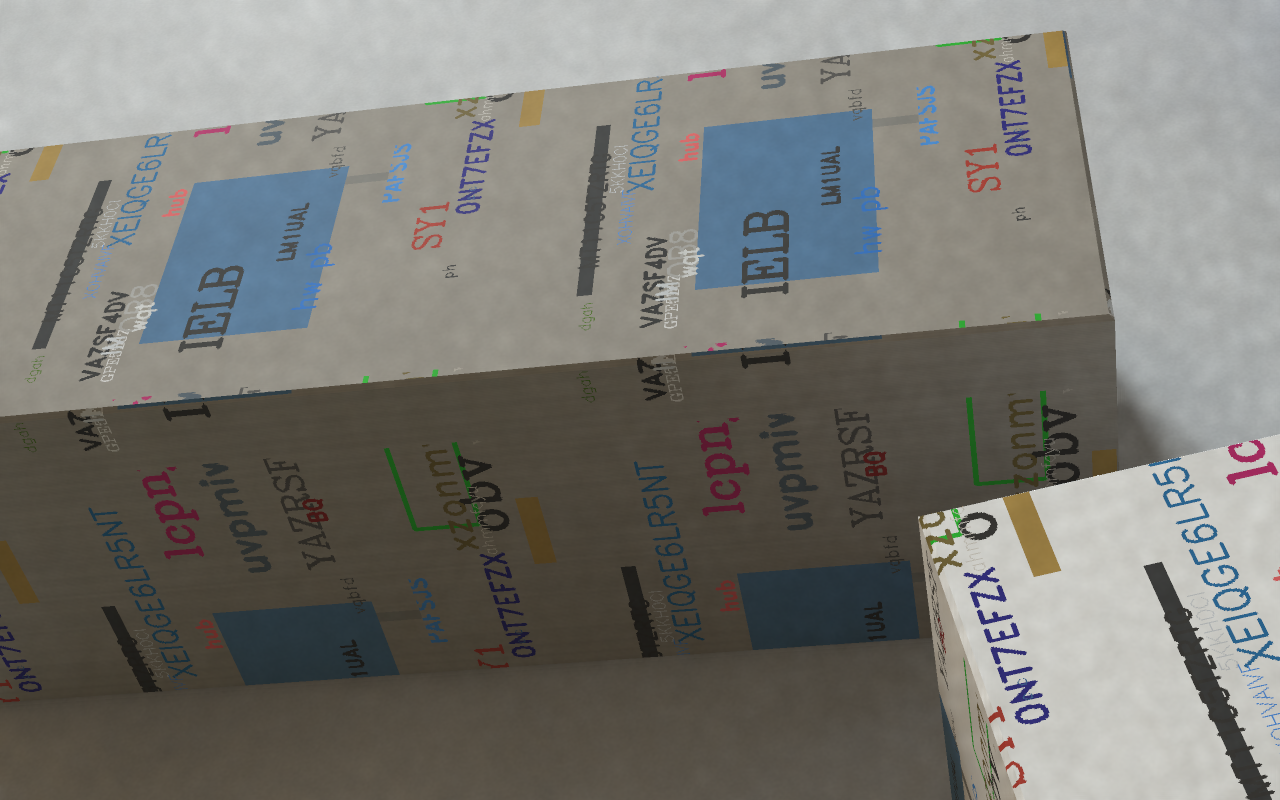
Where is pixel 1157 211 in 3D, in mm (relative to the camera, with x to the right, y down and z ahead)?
(110, -40, 443)

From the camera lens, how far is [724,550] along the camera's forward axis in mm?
356

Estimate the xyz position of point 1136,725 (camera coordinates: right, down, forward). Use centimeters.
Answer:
(6.0, 3.9, 25.2)

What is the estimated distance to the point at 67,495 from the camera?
0.36m

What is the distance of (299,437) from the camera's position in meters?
0.34

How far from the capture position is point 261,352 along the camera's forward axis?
1.132 feet

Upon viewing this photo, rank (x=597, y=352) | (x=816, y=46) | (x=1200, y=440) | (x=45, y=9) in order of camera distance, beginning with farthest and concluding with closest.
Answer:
(x=45, y=9) > (x=816, y=46) > (x=1200, y=440) > (x=597, y=352)

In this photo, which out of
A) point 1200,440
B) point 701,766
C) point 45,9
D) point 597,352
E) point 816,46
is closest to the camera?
point 597,352

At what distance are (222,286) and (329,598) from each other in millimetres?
58

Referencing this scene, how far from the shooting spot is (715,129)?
0.37m

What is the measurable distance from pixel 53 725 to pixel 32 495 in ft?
0.18

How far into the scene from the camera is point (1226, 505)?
0.902 feet

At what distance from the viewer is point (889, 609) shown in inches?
14.32

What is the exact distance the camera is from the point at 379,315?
1.138 ft

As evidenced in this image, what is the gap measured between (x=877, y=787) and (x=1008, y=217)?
0.10 meters

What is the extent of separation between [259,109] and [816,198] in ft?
0.74

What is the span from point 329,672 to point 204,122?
20.0cm

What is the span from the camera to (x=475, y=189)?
36.8cm

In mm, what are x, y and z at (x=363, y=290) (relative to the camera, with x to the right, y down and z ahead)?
(-47, -18, 353)

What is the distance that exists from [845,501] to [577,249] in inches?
2.41

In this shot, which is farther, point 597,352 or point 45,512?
point 45,512

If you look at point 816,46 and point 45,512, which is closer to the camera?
point 45,512

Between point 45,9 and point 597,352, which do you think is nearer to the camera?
point 597,352
